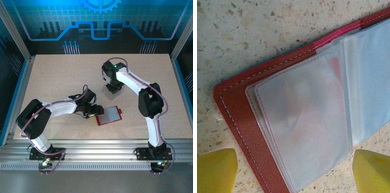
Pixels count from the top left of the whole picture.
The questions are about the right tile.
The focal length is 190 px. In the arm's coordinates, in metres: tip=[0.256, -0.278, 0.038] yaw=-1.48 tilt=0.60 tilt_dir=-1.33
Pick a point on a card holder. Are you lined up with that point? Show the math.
Card holder: at (239, 119)
Where the gripper would land if lowered straight down: (276, 139)
Offset right in the image ≈ -0.018 m
Offset up in the image ≈ 0.019 m
Image right, in the arm's axes = (cos(yaw), sin(yaw)) = (cos(-1.48), sin(-1.48)) = (0.091, -0.996)
Image up, in the arm's axes = (-sin(yaw), cos(yaw)) = (0.996, 0.091)
Move = offset right × image right + offset up × image up = -0.018 × (0.091, -0.996) + 0.019 × (0.996, 0.091) = (0.017, 0.020) m
Target = tip + move = (0.256, -0.278) + (0.017, 0.020) = (0.273, -0.258) m
Distance to move = √(0.017² + 0.020²) = 0.026 m
Lined up (within 0.02 m)? 0.026 ≥ 0.02, so no
